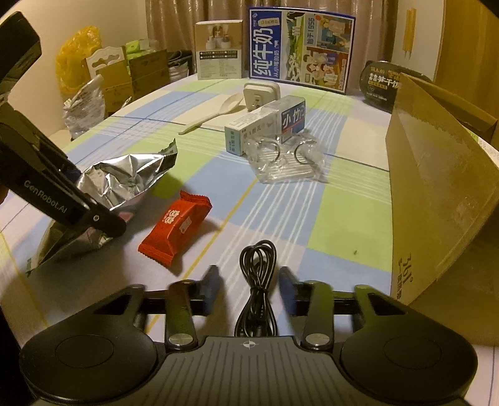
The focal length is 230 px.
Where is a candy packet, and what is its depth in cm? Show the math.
Pixel: (176, 229)
Edge pixels: (152, 259), (200, 195)
Size in pixels = sqrt((200 - 152)**2 + (259 - 195)**2) = 80 px
Physical size ~ 6.5 cm
Depth = focal length * physical size / size in pixels = 230 * 6.5 / 80 = 18.7 cm
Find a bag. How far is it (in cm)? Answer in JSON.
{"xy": [124, 181], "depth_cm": 18.4}
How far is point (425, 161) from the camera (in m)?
0.14
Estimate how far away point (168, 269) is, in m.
0.17
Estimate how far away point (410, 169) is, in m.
0.18
